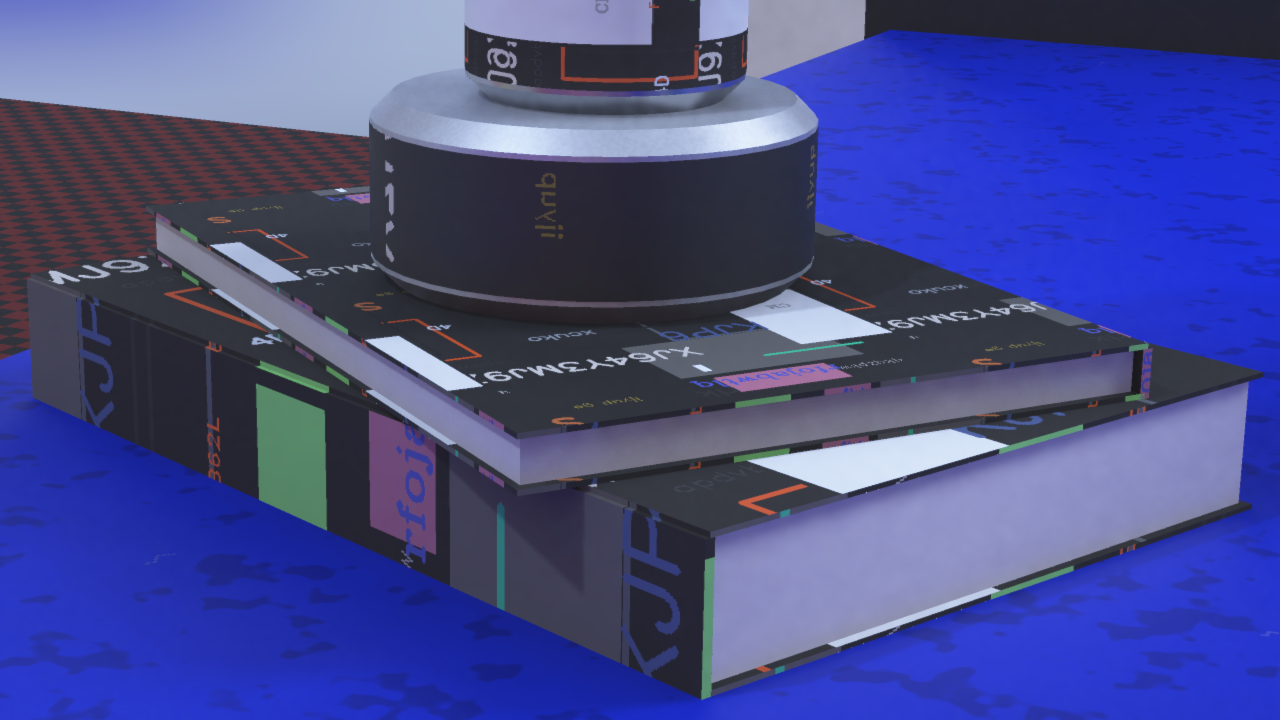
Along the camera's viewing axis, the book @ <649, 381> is sixteen inches out.
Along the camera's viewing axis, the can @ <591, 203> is seventeen inches out.
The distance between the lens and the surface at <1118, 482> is seventeen inches.
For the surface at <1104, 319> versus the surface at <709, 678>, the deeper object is the surface at <1104, 319>.
